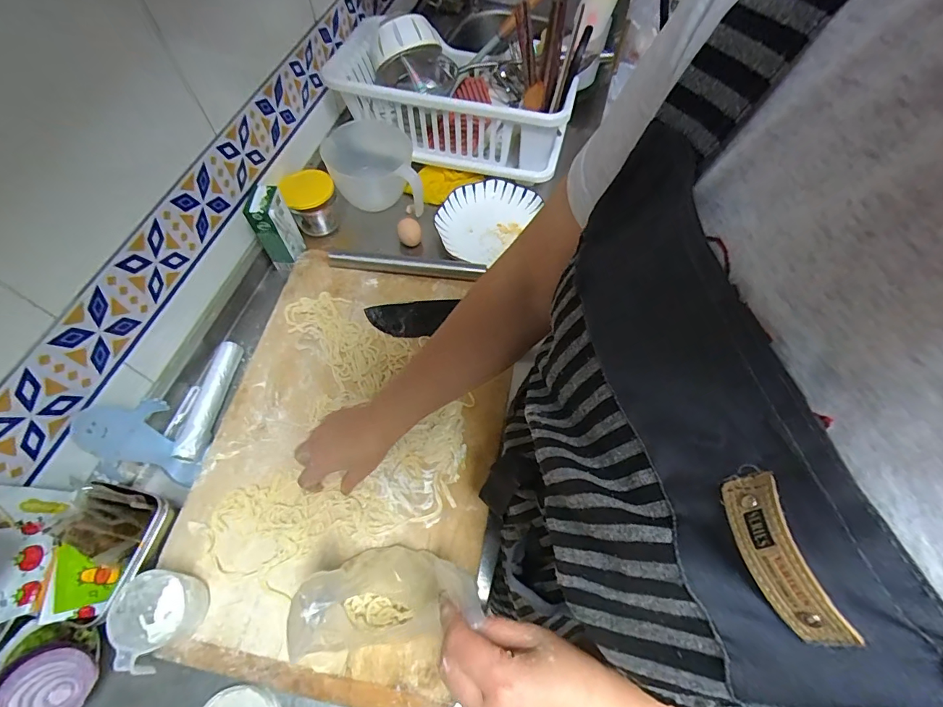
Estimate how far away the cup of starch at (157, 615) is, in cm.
45.0
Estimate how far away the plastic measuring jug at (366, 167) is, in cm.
77.8
